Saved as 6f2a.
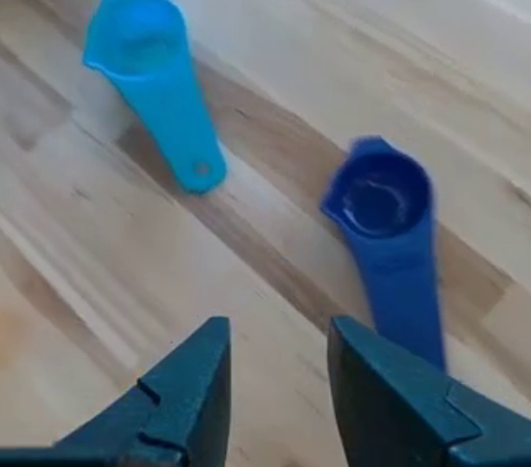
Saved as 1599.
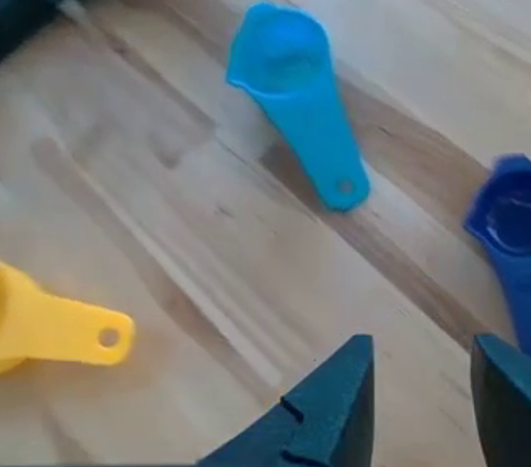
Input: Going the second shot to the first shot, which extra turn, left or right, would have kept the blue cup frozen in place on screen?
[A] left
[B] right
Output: A
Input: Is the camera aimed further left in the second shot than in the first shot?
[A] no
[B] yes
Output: B
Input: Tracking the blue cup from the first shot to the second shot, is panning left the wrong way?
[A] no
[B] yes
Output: B
